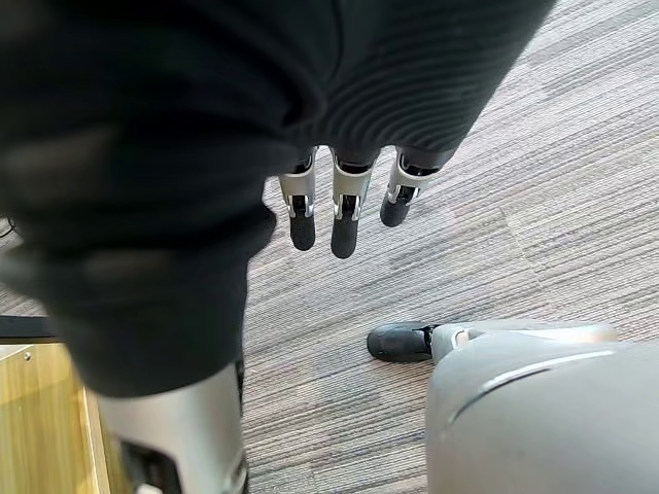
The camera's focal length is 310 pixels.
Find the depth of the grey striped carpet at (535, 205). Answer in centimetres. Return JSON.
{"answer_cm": 49.2}
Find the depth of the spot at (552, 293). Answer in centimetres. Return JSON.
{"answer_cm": 46.7}
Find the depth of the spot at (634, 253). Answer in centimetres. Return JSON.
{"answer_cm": 44.1}
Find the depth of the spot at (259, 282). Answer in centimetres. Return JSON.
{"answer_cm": 61.8}
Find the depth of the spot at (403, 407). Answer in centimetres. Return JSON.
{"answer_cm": 50.7}
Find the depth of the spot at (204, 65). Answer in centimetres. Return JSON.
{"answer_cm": 3.8}
